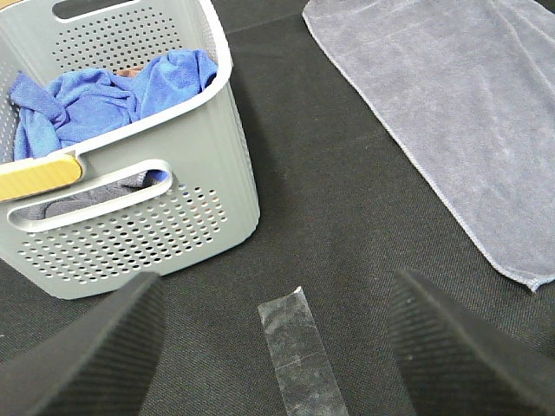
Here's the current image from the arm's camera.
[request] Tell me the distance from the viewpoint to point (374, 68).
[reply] 595 millimeters
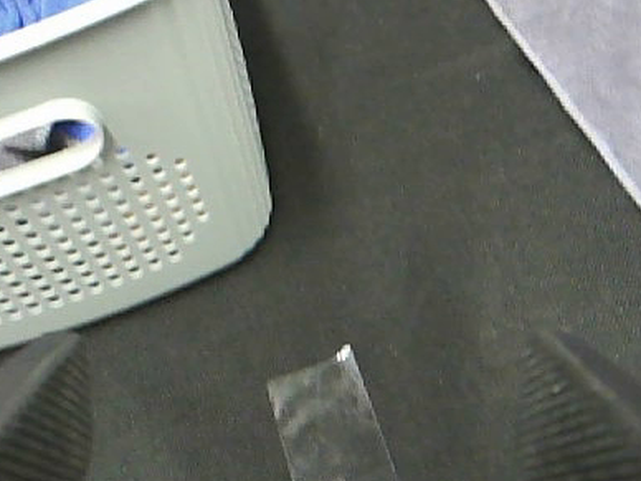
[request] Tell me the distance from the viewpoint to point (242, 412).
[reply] 394 millimeters
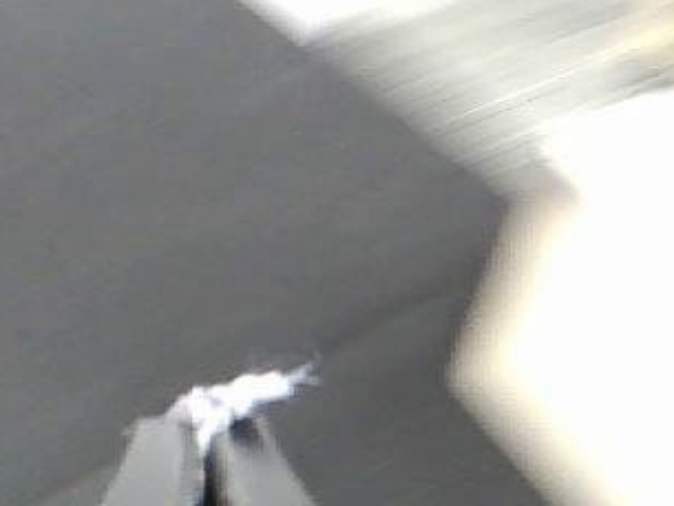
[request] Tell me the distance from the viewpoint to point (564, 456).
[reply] 489 millimeters
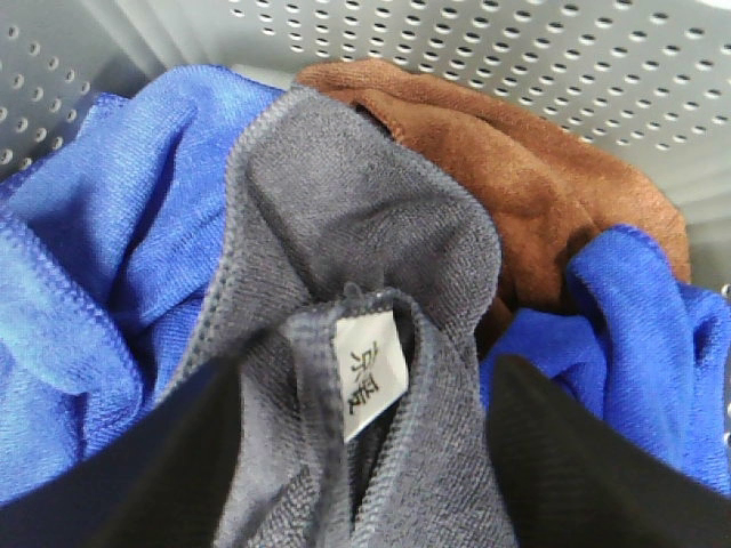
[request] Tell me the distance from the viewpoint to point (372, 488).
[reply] 135 millimeters
